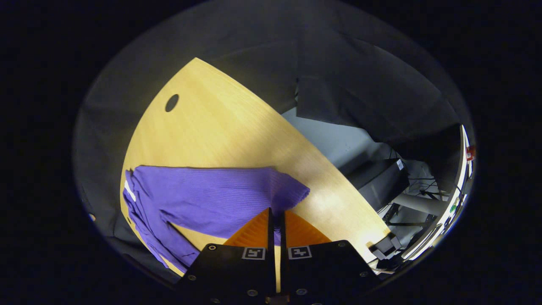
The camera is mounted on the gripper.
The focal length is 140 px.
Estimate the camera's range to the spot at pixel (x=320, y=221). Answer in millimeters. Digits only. 174
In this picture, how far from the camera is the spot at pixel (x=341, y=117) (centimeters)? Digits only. 83.3
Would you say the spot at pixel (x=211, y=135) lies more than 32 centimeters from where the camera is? no
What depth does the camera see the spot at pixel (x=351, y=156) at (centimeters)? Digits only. 100.3
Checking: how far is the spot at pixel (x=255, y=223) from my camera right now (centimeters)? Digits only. 10.7
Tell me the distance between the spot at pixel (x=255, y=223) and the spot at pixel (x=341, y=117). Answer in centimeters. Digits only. 96.4
